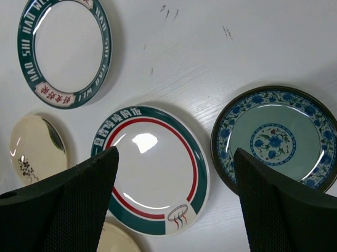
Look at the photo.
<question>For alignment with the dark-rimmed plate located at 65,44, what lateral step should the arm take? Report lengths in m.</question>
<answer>0.194 metres left, more or less.</answer>
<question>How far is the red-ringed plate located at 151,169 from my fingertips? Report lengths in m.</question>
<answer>approx 0.229 metres</answer>
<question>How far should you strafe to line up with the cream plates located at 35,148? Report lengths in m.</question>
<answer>0.284 metres left to line up with the cream plates located at 35,148.</answer>
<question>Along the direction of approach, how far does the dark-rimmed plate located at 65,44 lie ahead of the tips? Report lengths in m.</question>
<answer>Approx. 0.272 metres.</answer>
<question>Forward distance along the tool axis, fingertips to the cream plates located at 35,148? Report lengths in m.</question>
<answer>Estimated 0.173 metres.</answer>
